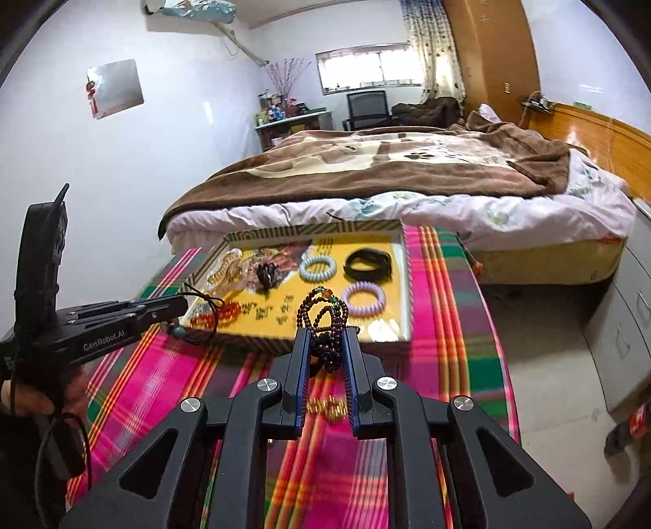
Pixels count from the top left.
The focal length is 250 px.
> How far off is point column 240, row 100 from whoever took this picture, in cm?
Close to 200.1 cm.
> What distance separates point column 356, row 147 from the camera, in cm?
It's about 110.3 cm away.
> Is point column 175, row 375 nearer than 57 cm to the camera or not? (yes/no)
yes
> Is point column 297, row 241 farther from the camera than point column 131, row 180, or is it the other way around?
The farther one is point column 131, row 180.
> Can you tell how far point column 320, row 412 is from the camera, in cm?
I'd estimate 20.1 cm.
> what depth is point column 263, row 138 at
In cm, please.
Point column 263, row 138 sits about 242.3 cm away.
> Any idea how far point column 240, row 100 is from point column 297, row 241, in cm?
Roughly 244.0 cm in a straight line.
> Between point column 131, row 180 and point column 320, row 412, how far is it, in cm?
It comes to 162.3 cm.
